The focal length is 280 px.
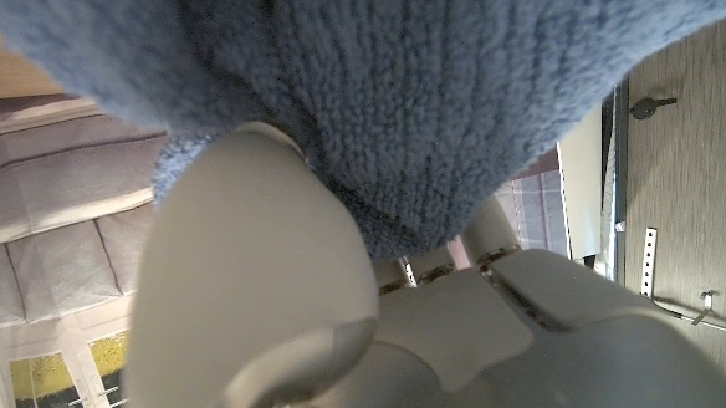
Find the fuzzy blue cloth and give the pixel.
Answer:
(382, 97)

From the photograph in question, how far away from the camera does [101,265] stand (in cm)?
50.8

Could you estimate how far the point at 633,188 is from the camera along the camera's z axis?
1563 mm

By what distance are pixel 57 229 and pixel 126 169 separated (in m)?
0.153

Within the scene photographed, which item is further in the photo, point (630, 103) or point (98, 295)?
point (630, 103)

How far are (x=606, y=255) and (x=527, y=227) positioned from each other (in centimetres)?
152.2

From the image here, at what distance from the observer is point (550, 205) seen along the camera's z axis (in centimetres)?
71.9

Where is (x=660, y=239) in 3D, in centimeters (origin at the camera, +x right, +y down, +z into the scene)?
(149.6, 16.7, 145.2)

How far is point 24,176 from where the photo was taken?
18.95 inches

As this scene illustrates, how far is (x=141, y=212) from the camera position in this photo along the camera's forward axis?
1.737ft

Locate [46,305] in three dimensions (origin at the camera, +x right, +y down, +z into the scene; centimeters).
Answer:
(-59.8, 17.6, 49.0)

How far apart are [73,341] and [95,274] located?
12.4 cm

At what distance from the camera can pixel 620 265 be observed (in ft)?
5.529

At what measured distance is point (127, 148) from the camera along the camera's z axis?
0.519 metres

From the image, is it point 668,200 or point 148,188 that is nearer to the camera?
point 148,188

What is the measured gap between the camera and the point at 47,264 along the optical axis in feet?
1.593

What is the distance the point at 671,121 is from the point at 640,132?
0.139 metres

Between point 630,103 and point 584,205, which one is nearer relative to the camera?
point 630,103
